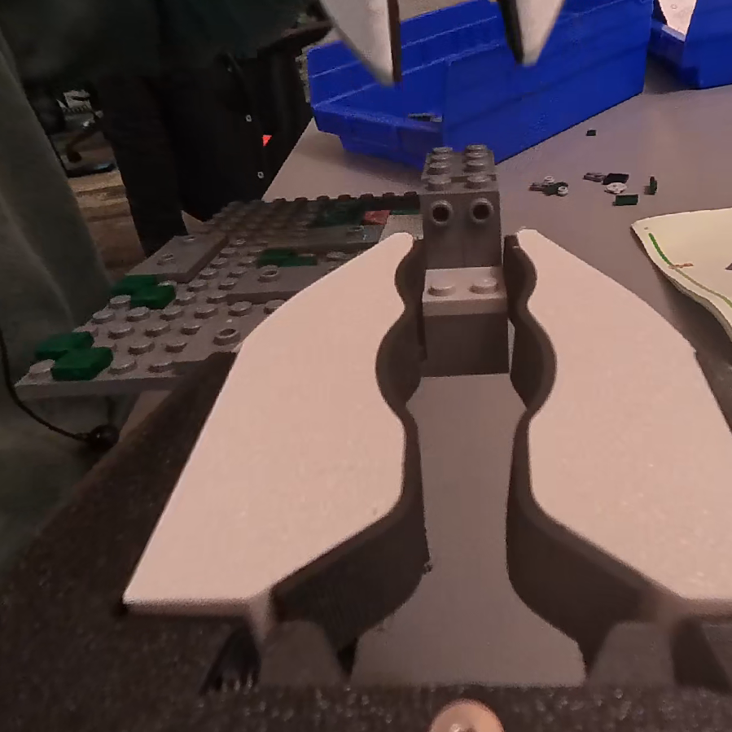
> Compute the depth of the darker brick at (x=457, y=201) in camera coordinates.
Somewhere near 0.125 m.
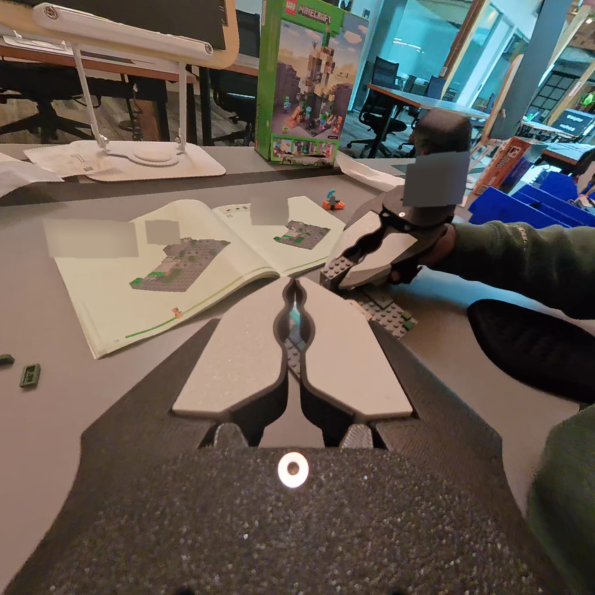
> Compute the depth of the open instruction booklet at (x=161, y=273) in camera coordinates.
Somewhere near 0.269 m.
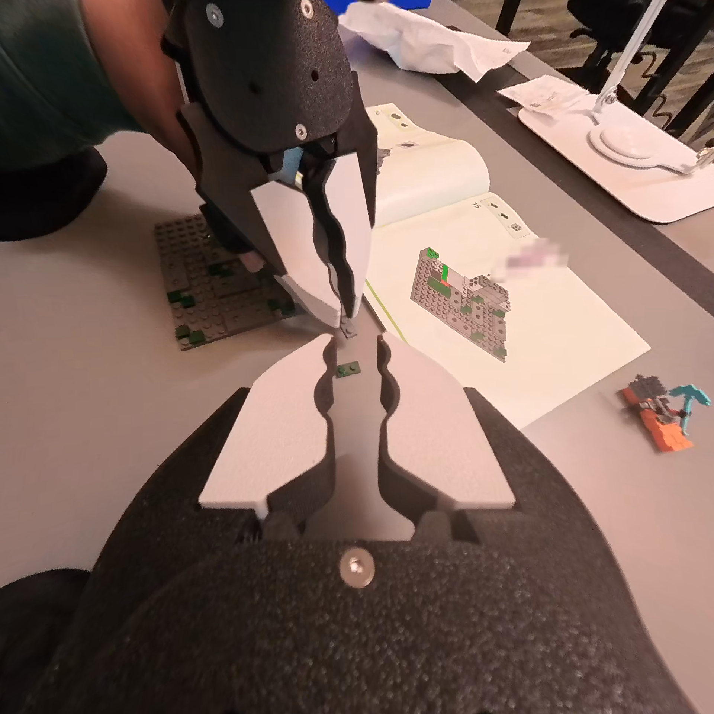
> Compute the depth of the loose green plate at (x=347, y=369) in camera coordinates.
Somewhere near 0.203 m.
